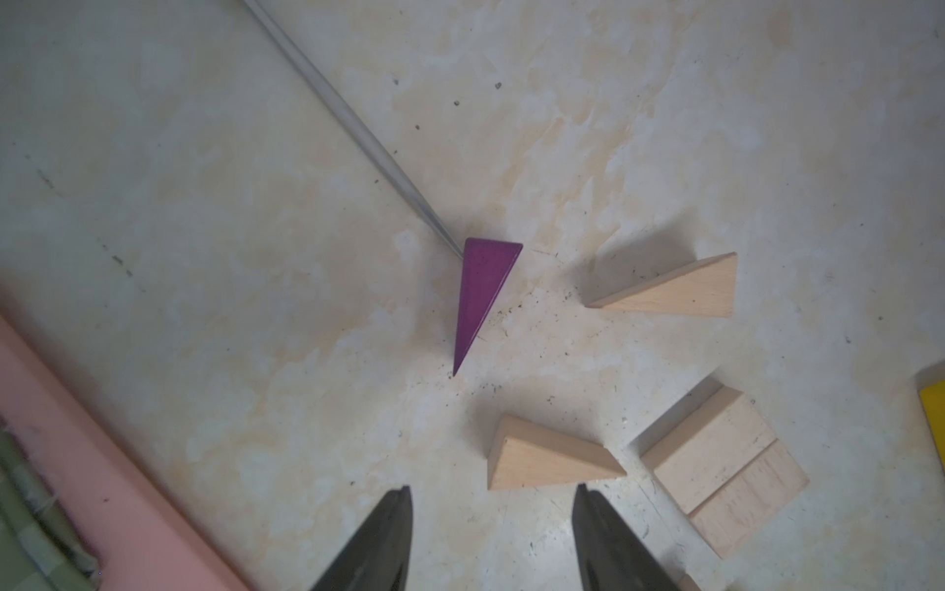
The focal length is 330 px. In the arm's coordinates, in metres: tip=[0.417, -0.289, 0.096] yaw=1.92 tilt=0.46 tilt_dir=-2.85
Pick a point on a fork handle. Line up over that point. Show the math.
Fork handle: pixel (353, 127)
Where the gripper would land: (474, 406)
Gap right in the image ≈ -0.059 m
Gap up in the image ≈ 0.132 m
Image right, in the arm's axes = (cos(yaw), sin(yaw)) = (cos(1.92), sin(1.92)) = (-0.342, 0.940)
Image up, in the arm's axes = (-sin(yaw), cos(yaw)) = (-0.940, -0.342)
Move = gap right × image right + gap up × image up = -0.059 × (-0.342, 0.940) + 0.132 × (-0.940, -0.342) = (-0.104, -0.101) m
Target = tip + move = (0.417, -0.289) + (-0.104, -0.101) = (0.313, -0.390) m
Length of the move = √((-0.104)² + (-0.101)²) = 0.145 m
Lined up before the move (within 0.02 m)? 0.145 ≥ 0.02, so no
